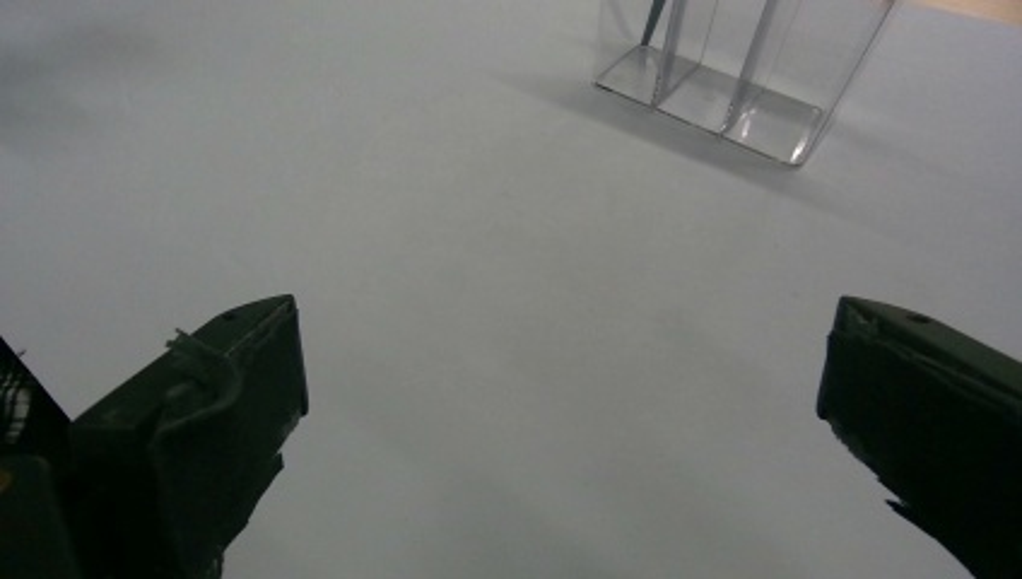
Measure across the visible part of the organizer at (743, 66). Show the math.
True size: about 13.2 cm
Edges: (596, 83), (849, 83)
Size in pixels = 849 - 596 = 253 px
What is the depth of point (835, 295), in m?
0.222
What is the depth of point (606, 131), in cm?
28.9
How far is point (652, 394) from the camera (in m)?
0.199
